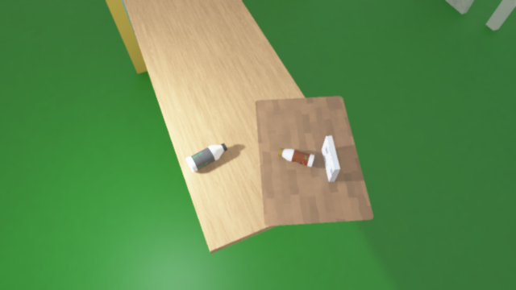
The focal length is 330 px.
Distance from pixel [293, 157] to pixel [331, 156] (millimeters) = 134 millimetres
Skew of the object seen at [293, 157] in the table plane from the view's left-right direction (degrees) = 18 deg
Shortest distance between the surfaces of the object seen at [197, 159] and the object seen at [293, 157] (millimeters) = 183 millimetres
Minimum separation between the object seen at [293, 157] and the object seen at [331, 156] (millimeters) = 37 millimetres
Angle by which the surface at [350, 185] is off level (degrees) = 0 deg
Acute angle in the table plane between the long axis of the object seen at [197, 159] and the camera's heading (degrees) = 57 deg
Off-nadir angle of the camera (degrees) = 32 deg
